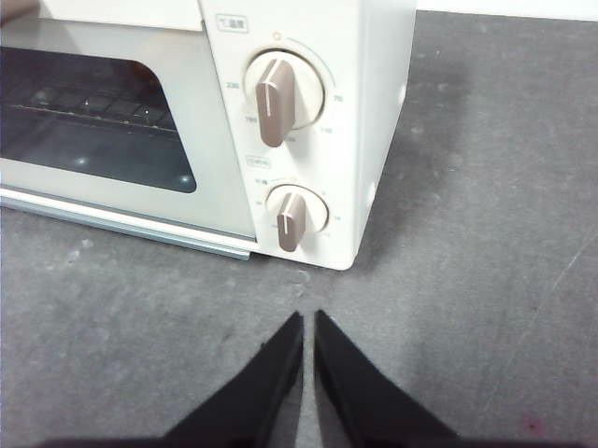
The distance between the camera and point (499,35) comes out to 53 centimetres.
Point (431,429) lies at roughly 7 centimetres from the camera.
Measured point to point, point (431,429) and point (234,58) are 16 centimetres apart.
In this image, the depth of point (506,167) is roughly 37 centimetres.
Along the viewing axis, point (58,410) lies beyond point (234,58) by 7 centimetres.
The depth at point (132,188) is 28 centimetres.
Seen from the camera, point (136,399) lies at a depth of 25 centimetres.
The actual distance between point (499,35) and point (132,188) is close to 48 centimetres.
